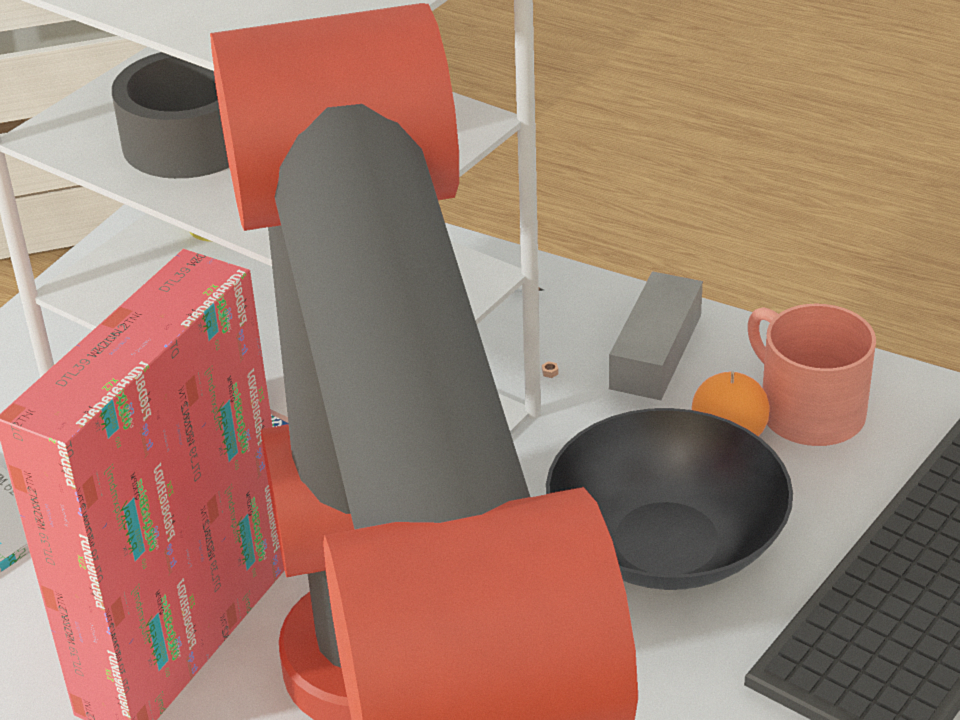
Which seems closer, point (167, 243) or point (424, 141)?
point (424, 141)

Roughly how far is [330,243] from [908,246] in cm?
205.9

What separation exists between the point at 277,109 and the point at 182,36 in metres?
0.337

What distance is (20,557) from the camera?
140.7 centimetres

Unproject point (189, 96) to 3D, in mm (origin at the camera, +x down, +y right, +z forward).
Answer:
(-192, -211, 1350)

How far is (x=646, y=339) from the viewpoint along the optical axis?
1.527m

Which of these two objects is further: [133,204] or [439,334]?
[133,204]

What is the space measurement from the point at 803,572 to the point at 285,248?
577 mm

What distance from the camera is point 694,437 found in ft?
4.695

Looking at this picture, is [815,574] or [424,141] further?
[815,574]

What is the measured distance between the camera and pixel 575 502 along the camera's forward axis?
2.376 feet

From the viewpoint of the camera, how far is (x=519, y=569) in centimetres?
69.7

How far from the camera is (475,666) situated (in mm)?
686

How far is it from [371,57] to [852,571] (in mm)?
646

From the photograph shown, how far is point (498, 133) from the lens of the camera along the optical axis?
4.340ft

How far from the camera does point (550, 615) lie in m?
0.691

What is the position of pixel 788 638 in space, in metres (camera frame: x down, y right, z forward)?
(0.195, 0.216, 1.300)

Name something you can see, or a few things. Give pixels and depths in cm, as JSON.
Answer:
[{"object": "block", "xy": [655, 335], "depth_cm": 153.0}]
